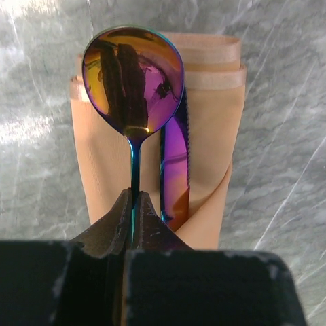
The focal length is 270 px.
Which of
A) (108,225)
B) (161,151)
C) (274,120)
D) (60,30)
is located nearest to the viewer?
(108,225)

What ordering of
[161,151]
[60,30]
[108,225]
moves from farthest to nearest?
[161,151]
[60,30]
[108,225]

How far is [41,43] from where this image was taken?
0.418 feet

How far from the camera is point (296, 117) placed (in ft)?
0.592

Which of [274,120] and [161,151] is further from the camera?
[274,120]

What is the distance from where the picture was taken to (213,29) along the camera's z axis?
14.4cm

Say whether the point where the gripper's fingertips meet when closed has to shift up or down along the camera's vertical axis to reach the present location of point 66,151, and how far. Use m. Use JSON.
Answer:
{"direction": "up", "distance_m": 0.026}

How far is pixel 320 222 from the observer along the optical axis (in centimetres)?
23.4

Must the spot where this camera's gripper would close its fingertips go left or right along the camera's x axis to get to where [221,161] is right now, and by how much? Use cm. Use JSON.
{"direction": "right", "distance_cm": 5.0}

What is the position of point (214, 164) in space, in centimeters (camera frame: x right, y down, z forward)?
(3.1, 0.1, 16.3)

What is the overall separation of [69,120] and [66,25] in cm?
4.8

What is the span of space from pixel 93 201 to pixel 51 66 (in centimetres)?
7.7

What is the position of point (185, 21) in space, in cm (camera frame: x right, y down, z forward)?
(1.2, -7.4, 13.9)

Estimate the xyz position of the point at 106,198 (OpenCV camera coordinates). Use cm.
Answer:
(-3.3, 2.1, 15.4)

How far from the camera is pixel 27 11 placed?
120mm

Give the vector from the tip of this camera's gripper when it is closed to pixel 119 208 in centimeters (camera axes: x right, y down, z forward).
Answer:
(-0.4, 0.0, -3.9)

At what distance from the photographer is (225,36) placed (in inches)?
5.54

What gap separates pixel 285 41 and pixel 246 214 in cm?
12.2

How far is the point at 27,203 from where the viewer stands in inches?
6.46

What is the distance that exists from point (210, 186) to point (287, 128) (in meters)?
0.067

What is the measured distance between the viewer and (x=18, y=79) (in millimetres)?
132

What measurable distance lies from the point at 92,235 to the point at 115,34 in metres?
0.077

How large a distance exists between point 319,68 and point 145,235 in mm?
156

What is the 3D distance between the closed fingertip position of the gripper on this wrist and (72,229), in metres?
0.064

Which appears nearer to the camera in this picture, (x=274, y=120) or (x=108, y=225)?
(x=108, y=225)

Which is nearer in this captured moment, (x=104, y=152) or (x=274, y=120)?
(x=104, y=152)

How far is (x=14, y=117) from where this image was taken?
0.458 feet
